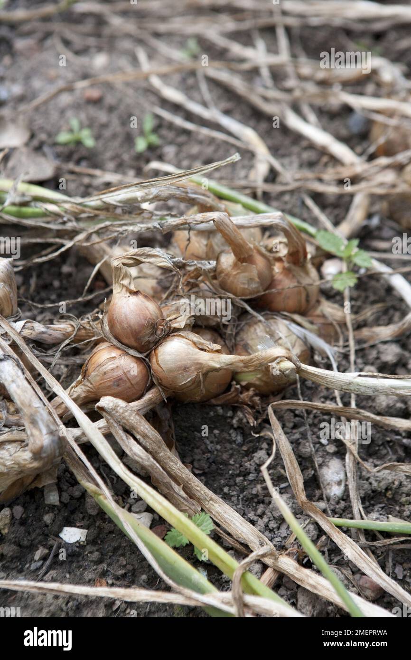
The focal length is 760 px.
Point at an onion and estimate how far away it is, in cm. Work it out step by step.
Pixel: (205, 365)
Edges: (151, 368), (299, 363)
Size in pixels = sqrt((299 - 151)^2 + (368 - 363)^2) = 148 px
True size: about 7.6 cm
Depth = focal length * true size / size in pixels = 760 * 7.6 / 148 = 39.0 cm
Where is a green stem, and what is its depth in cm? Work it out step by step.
Pixel: (159, 551)
Edges: (81, 481), (231, 616)
Size in pixels = sqrt((231 - 81)^2 + (616 - 481)^2) = 202 px
True size: about 9.5 cm
Depth = focal length * true size / size in pixels = 760 * 9.5 / 202 = 35.7 cm
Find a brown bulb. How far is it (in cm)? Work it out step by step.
Pixel: (108, 377)
Edges: (54, 399), (144, 364)
Size in pixels = sqrt((144 - 54)^2 + (399 - 364)^2) = 97 px
True size: about 5.0 cm
Depth = focal length * true size / size in pixels = 760 * 5.0 / 97 = 39.2 cm
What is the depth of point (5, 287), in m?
0.407
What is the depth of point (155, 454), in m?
0.385
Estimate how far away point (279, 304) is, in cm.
44.4
